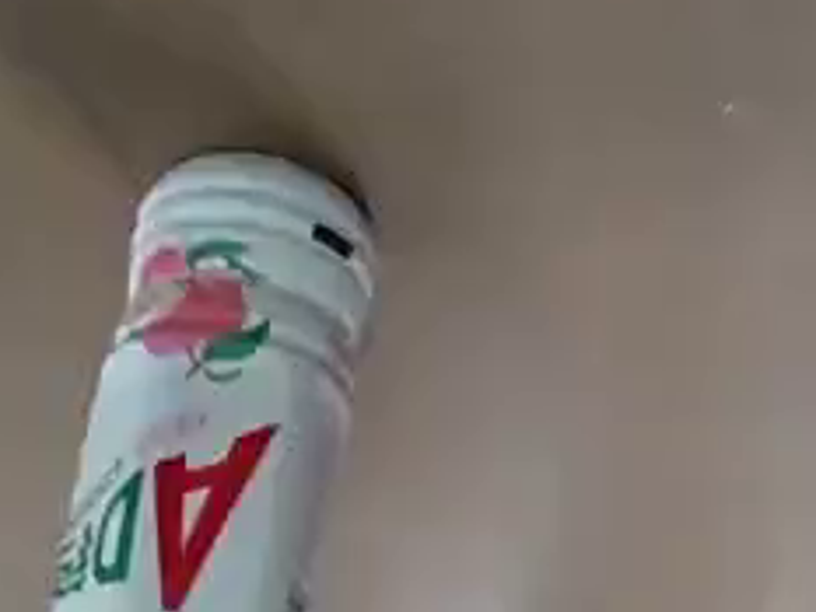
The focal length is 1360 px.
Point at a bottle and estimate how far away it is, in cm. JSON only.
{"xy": [218, 410], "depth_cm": 32.9}
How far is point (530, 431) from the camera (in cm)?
50.3
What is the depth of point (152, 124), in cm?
35.5
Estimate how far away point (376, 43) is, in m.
0.322
